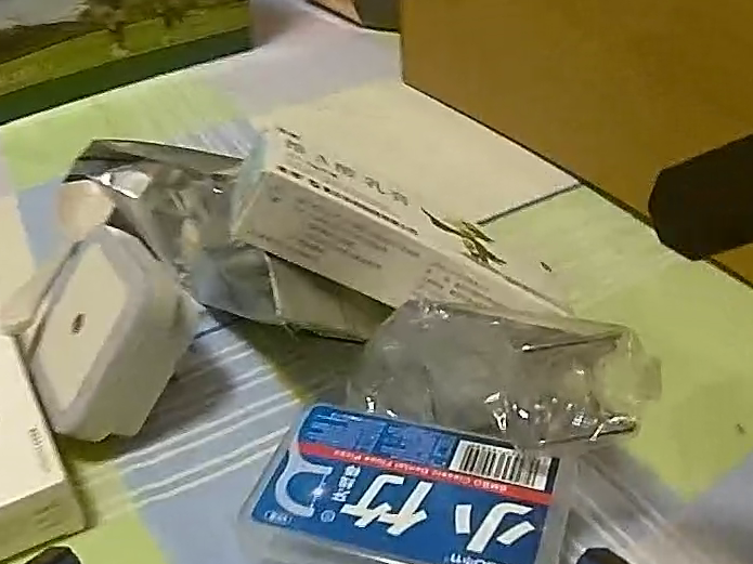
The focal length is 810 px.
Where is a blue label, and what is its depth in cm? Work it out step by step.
Location: (427, 496)
Edges: (279, 457), (544, 526)
Size in the image = √((544 − 279)² + (526 − 457)²) = 274 px
True size ≈ 7.3 cm
Depth = focal length × true size ÷ size in the image = 810 × 7.3 ÷ 274 = 21.6 cm
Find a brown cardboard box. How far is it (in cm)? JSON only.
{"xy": [625, 27], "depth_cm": 32.5}
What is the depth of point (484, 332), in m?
0.219
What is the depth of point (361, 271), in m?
0.262
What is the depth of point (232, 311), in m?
0.304
